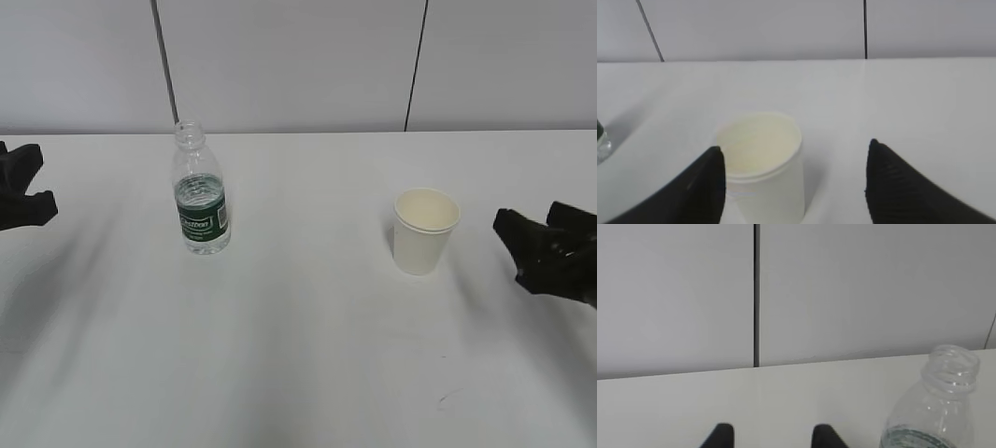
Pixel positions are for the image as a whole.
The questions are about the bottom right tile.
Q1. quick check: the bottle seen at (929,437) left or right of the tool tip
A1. Right, no doubt.

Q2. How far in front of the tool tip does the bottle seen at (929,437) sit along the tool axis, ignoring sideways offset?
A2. I'd say 0.10 metres.

